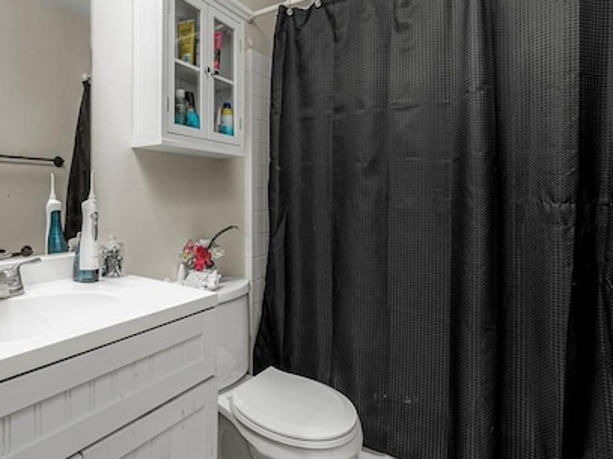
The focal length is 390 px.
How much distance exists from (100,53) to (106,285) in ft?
2.39

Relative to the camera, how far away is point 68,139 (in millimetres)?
1045

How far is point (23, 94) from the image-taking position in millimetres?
935

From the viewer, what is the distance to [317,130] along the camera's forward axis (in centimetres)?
165

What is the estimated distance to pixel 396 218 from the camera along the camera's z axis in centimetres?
153

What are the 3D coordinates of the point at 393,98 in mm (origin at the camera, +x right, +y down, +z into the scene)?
(318, -504, 1506)

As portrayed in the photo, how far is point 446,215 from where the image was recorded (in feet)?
4.79

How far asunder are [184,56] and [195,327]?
36.7 inches

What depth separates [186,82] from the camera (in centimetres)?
131

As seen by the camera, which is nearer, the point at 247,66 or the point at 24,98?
the point at 24,98

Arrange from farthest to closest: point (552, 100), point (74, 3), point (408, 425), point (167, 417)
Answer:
point (408, 425) → point (552, 100) → point (74, 3) → point (167, 417)

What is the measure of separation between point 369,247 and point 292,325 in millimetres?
489

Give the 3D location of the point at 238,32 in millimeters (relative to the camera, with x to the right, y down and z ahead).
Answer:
(-282, -809, 1495)

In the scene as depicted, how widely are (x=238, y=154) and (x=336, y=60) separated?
0.57 metres

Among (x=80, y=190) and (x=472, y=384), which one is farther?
(x=472, y=384)

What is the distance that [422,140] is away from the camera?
1.48m

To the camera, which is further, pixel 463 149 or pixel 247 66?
pixel 247 66

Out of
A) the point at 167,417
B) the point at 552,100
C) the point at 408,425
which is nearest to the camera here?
the point at 167,417

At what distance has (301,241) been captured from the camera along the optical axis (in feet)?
5.64

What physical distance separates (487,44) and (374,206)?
66 centimetres

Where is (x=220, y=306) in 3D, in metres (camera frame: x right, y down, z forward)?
(-0.33, 0.29, 1.45)

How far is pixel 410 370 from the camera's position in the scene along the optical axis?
153cm

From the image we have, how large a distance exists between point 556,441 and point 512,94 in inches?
41.9
